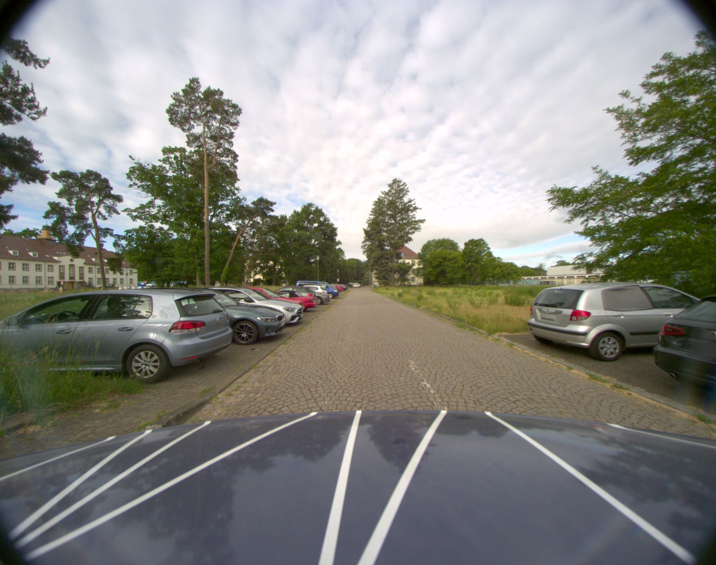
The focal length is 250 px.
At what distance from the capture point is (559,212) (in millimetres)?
8949

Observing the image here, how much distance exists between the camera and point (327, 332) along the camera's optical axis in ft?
28.8

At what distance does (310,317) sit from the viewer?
13095 millimetres

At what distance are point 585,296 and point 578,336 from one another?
907 mm

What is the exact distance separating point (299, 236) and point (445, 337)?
7158cm

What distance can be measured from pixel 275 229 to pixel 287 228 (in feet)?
32.8

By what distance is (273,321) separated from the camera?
22.8ft

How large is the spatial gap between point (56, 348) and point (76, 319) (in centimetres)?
44

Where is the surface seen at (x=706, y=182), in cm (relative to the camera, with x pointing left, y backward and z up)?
(-926, -670, 274)

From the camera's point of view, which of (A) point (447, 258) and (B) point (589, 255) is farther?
(A) point (447, 258)

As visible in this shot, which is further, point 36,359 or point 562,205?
point 562,205

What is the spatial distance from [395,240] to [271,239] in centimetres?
3148

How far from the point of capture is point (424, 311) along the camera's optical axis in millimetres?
14734

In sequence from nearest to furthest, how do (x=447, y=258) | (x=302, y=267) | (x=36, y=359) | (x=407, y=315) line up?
1. (x=36, y=359)
2. (x=407, y=315)
3. (x=447, y=258)
4. (x=302, y=267)

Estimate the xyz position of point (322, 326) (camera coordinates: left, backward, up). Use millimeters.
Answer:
(1504, -10224, -1669)

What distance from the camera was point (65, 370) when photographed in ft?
11.4

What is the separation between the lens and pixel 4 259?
6812 centimetres

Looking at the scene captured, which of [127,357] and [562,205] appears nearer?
[127,357]

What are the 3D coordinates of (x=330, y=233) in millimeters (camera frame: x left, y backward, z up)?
(8745, -76127, 15633)

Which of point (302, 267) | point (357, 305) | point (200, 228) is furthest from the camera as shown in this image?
point (302, 267)

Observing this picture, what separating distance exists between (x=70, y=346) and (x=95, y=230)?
60.9 meters

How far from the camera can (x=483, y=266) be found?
177 feet

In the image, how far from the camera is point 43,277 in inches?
3027
